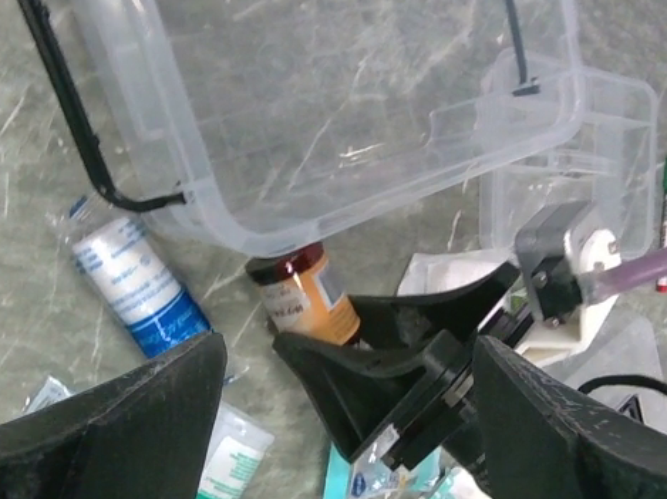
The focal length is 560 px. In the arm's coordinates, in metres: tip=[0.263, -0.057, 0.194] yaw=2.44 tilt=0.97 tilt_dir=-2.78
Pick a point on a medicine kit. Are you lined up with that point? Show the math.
Medicine kit: pixel (344, 77)
Where the gripper would land if lowered straight down: (192, 300)
Error right in the image ≈ 0.105 m
Error up in the image ≈ 0.133 m
Image right, in the arm's axes = (cos(yaw), sin(yaw)) = (cos(2.44), sin(2.44)) = (-0.764, 0.645)
Image up, in the arm's axes = (-sin(yaw), cos(yaw)) = (-0.645, -0.764)
Move = error right × image right + error up × image up = 0.105 × (-0.764, 0.645) + 0.133 × (-0.645, -0.764) = (-0.166, -0.034) m
Goal = tip + move = (0.263, -0.057) + (-0.166, -0.034) = (0.097, -0.091) m
Length of the move = √((-0.166)² + (-0.034)²) = 0.169 m
Lined up (within 0.02 m)? 0.169 ≥ 0.02, so no
